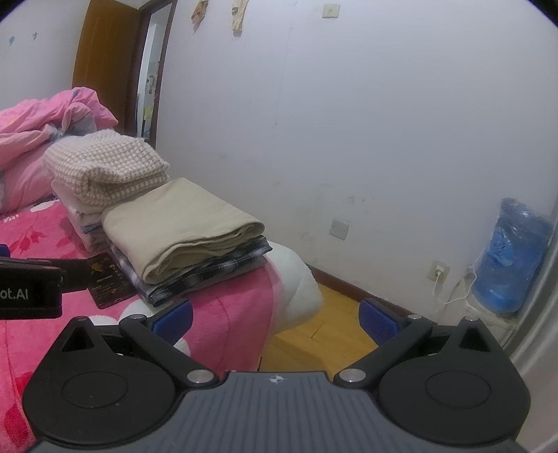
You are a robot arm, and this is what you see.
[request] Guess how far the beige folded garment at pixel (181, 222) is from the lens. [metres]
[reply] around 0.409 metres
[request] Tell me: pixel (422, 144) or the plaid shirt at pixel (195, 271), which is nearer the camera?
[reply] the plaid shirt at pixel (195, 271)
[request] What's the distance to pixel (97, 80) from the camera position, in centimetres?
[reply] around 162.6 centimetres
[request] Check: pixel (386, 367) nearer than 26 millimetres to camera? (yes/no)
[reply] no
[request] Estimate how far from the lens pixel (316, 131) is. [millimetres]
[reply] around 1107 millimetres
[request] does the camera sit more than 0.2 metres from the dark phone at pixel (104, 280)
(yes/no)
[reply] yes
